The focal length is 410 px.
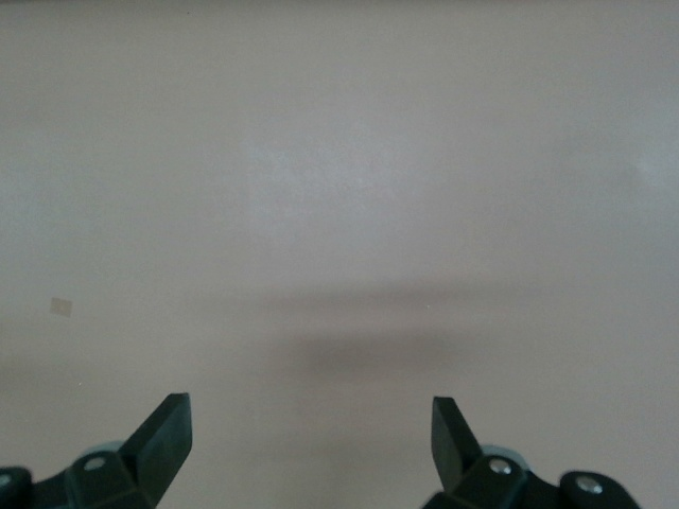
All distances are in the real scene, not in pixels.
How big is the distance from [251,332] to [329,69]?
1.260 feet

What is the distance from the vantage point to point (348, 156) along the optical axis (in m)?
0.57

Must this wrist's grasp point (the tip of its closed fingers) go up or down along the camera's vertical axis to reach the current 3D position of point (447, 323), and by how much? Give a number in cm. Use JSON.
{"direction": "down", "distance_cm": 3.7}

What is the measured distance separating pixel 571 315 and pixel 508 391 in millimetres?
141

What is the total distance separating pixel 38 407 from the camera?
599mm

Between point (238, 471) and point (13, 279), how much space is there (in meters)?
0.43

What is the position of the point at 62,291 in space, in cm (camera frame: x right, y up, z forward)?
(-40.5, -5.1, 58.8)

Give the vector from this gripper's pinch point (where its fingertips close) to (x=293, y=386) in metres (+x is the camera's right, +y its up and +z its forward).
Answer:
(-0.060, -0.128, 0.427)

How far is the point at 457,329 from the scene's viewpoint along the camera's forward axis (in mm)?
583

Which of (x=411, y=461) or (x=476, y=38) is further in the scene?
(x=411, y=461)

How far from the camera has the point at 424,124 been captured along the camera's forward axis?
22.34 inches

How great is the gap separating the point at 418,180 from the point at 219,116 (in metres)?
0.29

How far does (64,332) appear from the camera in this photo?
1.942ft

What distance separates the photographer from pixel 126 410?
59.7cm

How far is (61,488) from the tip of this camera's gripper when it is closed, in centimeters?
8.6

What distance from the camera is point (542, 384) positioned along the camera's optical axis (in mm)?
586

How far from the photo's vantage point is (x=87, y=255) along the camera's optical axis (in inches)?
23.02

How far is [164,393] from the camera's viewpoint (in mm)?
594

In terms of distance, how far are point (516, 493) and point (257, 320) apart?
0.52m

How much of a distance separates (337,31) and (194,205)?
0.31m

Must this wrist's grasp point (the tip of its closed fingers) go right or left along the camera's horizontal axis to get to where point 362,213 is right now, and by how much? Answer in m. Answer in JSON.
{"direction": "right", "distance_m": 0.039}

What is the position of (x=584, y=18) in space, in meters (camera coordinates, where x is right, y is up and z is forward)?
(0.330, 0.325, 0.555)

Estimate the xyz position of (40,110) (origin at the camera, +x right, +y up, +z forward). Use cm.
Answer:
(-42.5, 20.5, 57.3)
